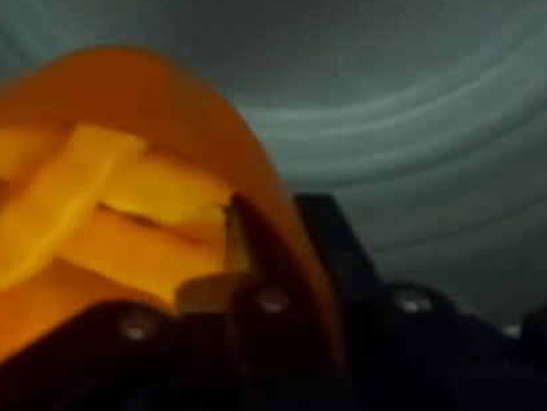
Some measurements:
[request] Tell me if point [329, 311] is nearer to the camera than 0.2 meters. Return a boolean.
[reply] true
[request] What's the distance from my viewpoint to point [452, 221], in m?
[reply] 0.253 meters
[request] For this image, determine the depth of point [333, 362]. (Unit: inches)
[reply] 4.4 inches
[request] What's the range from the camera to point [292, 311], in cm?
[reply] 12.9 centimeters
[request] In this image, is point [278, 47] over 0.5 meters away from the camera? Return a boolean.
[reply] false
